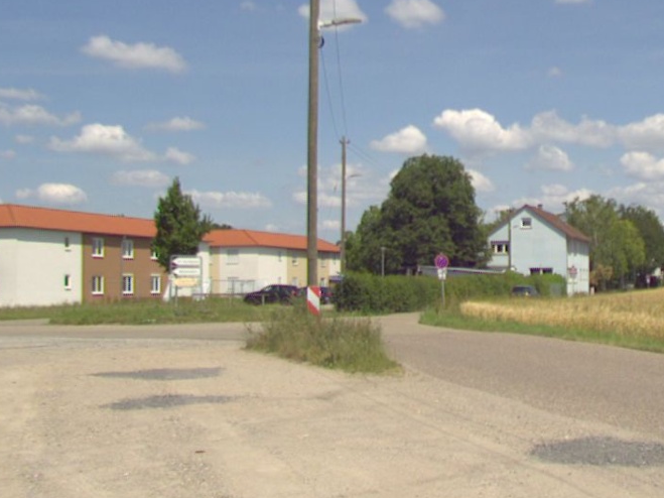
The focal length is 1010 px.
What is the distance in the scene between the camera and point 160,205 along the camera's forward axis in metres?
48.9

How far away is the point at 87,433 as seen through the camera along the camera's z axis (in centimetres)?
1066

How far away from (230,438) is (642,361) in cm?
843

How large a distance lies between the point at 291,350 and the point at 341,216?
3583 centimetres

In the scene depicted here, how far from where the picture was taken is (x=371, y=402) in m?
12.5

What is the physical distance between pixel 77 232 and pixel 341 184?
31.2m

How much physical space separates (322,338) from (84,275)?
62805mm

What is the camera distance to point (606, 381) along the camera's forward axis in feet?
42.9

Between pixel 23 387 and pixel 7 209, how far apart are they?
63.8 m

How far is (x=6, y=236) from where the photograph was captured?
237 ft

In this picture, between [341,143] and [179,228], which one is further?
[341,143]

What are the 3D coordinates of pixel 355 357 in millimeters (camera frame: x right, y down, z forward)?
(419, 1748, 16758)

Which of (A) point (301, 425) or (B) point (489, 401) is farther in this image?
(B) point (489, 401)

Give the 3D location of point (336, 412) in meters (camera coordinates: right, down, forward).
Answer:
(0.08, 1.83, 11.59)

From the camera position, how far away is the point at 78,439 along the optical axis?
10.4 m

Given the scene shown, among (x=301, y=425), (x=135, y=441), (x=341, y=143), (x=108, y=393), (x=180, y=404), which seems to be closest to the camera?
(x=135, y=441)

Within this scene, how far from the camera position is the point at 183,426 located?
10.8 m

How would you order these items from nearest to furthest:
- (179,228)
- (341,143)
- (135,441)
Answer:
1. (135,441)
2. (179,228)
3. (341,143)

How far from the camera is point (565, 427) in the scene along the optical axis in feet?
31.8

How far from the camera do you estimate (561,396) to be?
1187cm

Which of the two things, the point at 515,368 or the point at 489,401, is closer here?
the point at 489,401

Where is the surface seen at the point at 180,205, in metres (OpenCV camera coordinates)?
(-7.04, -2.01, 49.58)

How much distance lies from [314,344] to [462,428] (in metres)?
8.60
